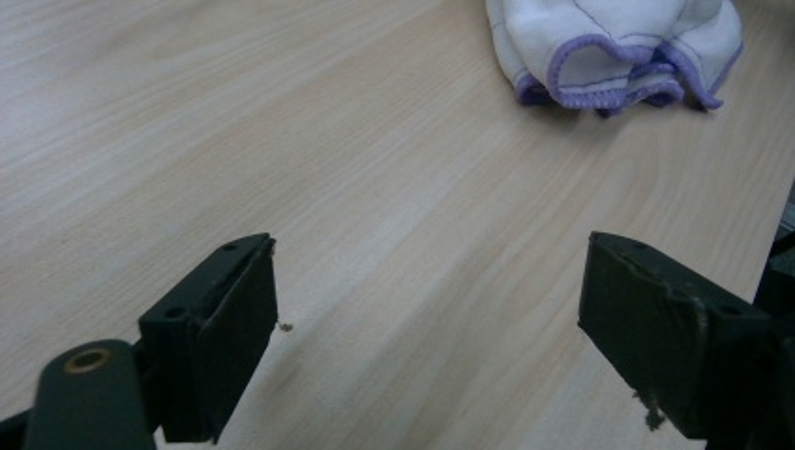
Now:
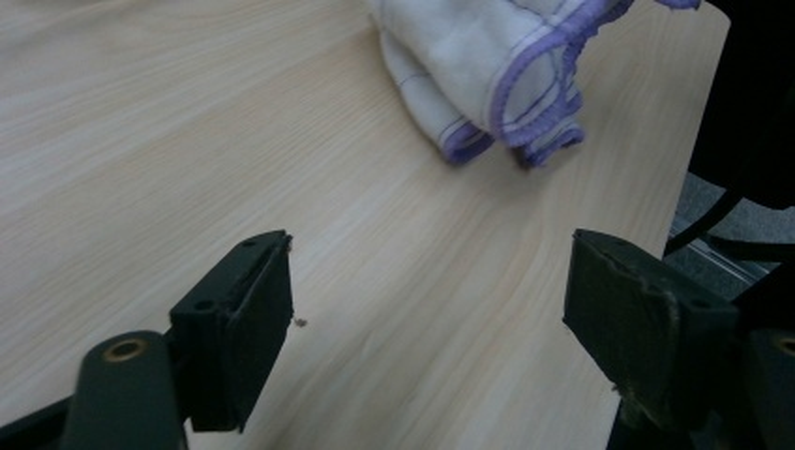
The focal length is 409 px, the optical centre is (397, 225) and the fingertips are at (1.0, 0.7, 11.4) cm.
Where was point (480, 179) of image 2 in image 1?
[585, 132]
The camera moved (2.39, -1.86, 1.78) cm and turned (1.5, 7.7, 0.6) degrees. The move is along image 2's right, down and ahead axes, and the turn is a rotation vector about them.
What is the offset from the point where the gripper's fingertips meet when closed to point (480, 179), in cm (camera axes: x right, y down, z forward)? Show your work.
Match in image 1: (585, 132)
Lens distortion: small
Corrected for the turn = (585, 132) rotated by (-1.5, -7.7, -0.6) degrees = (520, 146)
Disparity in x = 520 − 480 = 40 px
Pixels from centre = 520 − 397 = 123 px
Depth = (focal length × move right − pixels from centre × move ahead) ÷ disparity = (409 × 2.39 − 123 × 1.78) ÷ 40 = (977.51 − 218.94) ÷ 40 = 758.57 ÷ 40 = 19.0 cm
Right of the camera = (x − centre x) × depth ÷ focal length = (480 − 397) × 19.0 ÷ 409 = 3.9 cm
Down from the camera = (y − centre y) × depth ÷ focal length = (179 − 225) × 19.0 ÷ 409 = -2.1 cm
Offset = (right, down, depth) − fingertips = (3.9, -2.1, 19.0) − (1.0, 0.7, 11.4) = (2.9, -2.8, 7.6) cm
Would closing now pinch that exact spot? no
